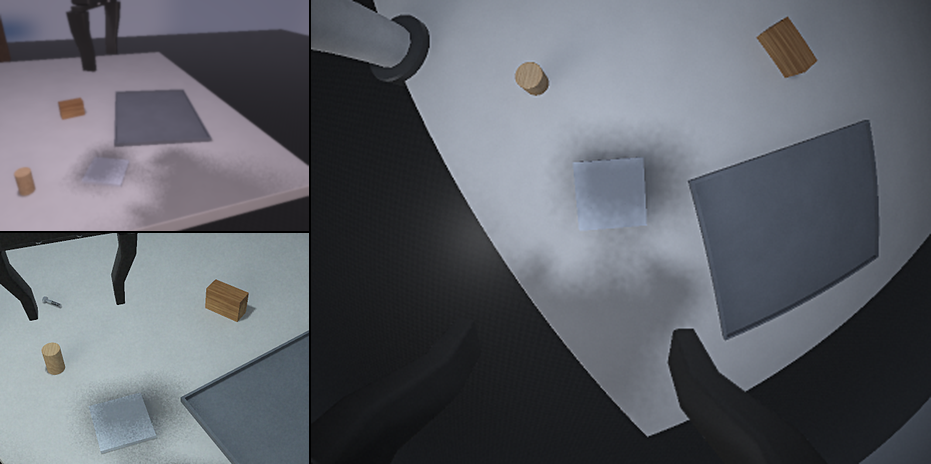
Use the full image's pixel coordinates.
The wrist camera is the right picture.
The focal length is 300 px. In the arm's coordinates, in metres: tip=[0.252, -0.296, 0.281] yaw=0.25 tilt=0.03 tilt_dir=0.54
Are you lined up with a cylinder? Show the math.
Cylinder: pixel (532, 78)
Spot straight below the gripper: (586, 212)
Offset right in the image ≈ -0.054 m
Offset up in the image ≈ 0.140 m
Image right, in the arm's axes = (cos(yaw), sin(yaw)) = (cos(0.25), sin(0.25)) = (0.969, 0.247)
Image up, in the arm's axes = (-sin(yaw), cos(yaw)) = (-0.247, 0.969)
Move = offset right × image right + offset up × image up = -0.054 × (0.969, 0.247) + 0.140 × (-0.247, 0.969) = (-0.087, 0.122) m
Target = tip + move = (0.252, -0.296) + (-0.087, 0.122) = (0.165, -0.174) m
Length of the move = √((-0.087)² + 0.122²) = 0.150 m
Lined up (within 0.02 m)? 0.150 ≥ 0.02, so no
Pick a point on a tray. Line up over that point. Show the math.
Tray: pixel (789, 224)
Spot straight below the gripper: (586, 212)
Offset right in the image ≈ 0.268 m
Offset up in the image ≈ -0.014 m
Image right, in the arm's axes = (cos(yaw), sin(yaw)) = (cos(0.25), sin(0.25)) = (0.969, 0.247)
Image up, in the arm's axes = (-sin(yaw), cos(yaw)) = (-0.247, 0.969)
Move = offset right × image right + offset up × image up = 0.268 × (0.969, 0.247) + (-0.014) × (-0.247, 0.969) = (0.263, 0.053) m
Target = tip + move = (0.252, -0.296) + (0.263, 0.053) = (0.515, -0.243) m
Length of the move = √(0.263² + 0.053²) = 0.268 m
Lined up to begin with (within 0.02 m)? 0.268 ≥ 0.02, so no
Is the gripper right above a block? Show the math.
Block: pixel (787, 48)
Spot straight below the gripper: (586, 212)
Offset right in the image ≈ 0.224 m
Offset up in the image ≈ 0.203 m
Image right, in the arm's axes = (cos(yaw), sin(yaw)) = (cos(0.25), sin(0.25)) = (0.969, 0.247)
Image up, in the arm's axes = (-sin(yaw), cos(yaw)) = (-0.247, 0.969)
Move = offset right × image right + offset up × image up = 0.224 × (0.969, 0.247) + 0.203 × (-0.247, 0.969) = (0.167, 0.252) m
Target = tip + move = (0.252, -0.296) + (0.167, 0.252) = (0.419, -0.044) m
Length of the move = √(0.167² + 0.252²) = 0.302 m
Lined up (within 0.02 m)? 0.302 ≥ 0.02, so no
